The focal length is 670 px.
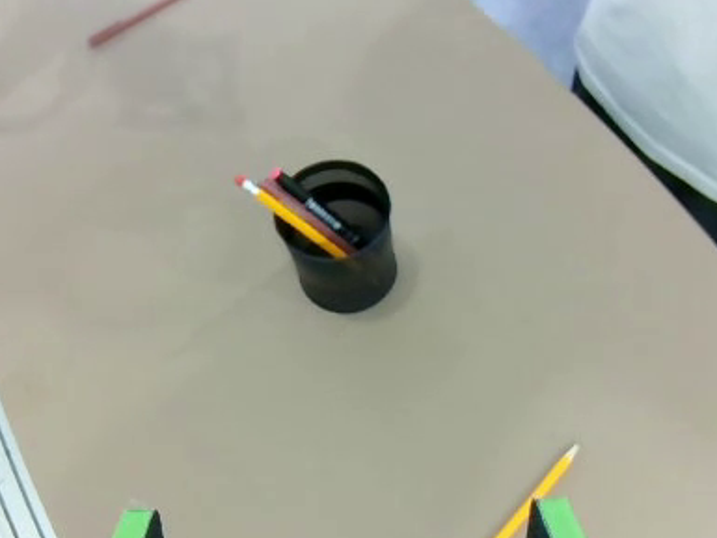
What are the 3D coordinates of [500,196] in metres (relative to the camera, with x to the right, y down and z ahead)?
(0.123, -0.064, 0.579)

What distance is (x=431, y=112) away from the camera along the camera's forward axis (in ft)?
2.051

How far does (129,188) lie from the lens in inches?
24.49

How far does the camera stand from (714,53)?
0.558 metres

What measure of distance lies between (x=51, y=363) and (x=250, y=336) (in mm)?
185

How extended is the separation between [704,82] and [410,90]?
0.291 meters

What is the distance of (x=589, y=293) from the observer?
53.3 centimetres

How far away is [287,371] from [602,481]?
259 mm

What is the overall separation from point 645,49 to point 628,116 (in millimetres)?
92

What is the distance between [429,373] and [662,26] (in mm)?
412

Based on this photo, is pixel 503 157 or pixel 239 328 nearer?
pixel 239 328

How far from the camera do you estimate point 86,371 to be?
0.544m

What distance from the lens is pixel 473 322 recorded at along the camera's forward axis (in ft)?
1.745

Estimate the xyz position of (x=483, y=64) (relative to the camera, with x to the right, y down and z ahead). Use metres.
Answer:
(0.124, -0.204, 0.646)

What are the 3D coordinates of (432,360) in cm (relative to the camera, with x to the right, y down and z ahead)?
(5.8, 7.1, 52.2)

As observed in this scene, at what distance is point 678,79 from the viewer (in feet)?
2.002

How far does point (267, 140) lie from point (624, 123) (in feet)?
1.295

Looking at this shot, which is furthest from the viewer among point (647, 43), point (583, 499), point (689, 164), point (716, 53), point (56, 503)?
point (689, 164)

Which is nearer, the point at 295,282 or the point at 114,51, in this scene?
the point at 295,282

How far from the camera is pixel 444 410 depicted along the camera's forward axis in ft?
1.652

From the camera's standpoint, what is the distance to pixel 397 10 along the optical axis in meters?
0.690

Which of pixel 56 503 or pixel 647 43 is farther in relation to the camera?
pixel 647 43

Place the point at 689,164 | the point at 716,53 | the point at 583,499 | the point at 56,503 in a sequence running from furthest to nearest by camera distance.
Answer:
the point at 689,164
the point at 716,53
the point at 56,503
the point at 583,499
